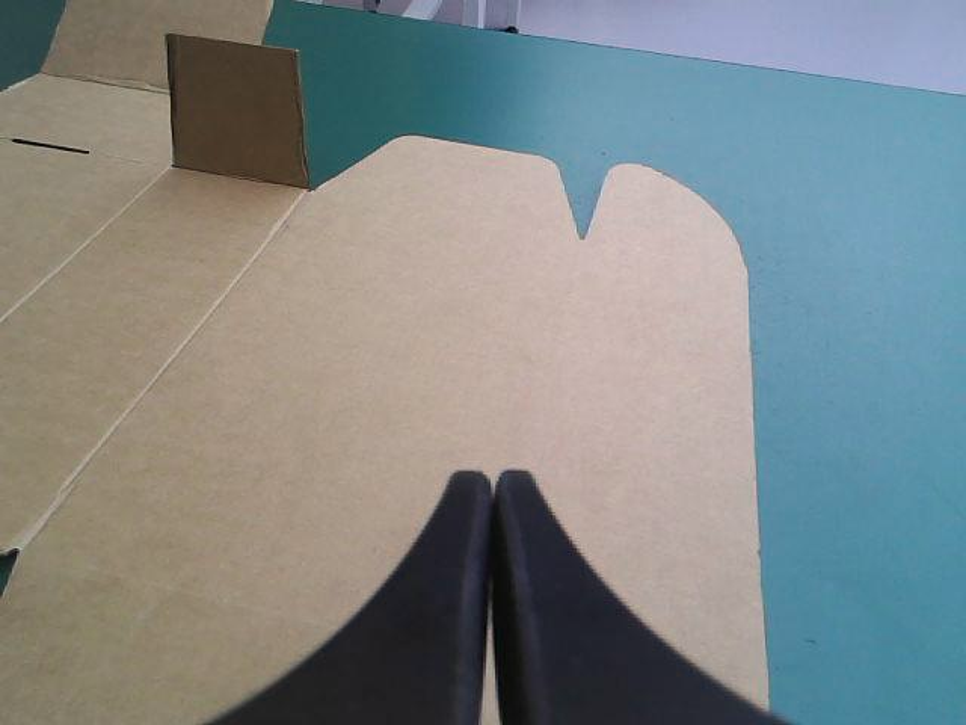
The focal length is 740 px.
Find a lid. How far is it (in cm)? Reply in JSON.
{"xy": [453, 334], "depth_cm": 39.5}
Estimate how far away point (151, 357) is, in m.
0.369
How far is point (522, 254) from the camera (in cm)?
45.4
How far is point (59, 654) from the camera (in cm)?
25.9
